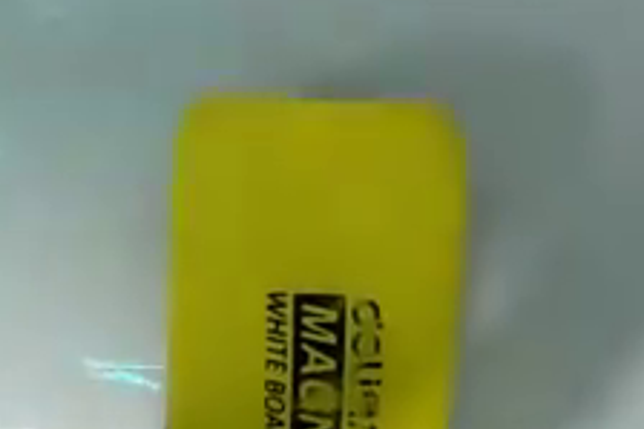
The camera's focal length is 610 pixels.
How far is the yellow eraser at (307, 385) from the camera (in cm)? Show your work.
Actual size ~ 4.3 cm
Opposite edges: (167, 380), (448, 391)
Size in pixels = sqrt((448 - 167)**2 + (391 - 380)**2) = 281 px
Distance = focal length * actual size / size in pixels = 610 * 4.3 / 281 = 9.3 cm
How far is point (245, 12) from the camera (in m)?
0.128
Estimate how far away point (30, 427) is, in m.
0.123
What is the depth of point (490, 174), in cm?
12.5
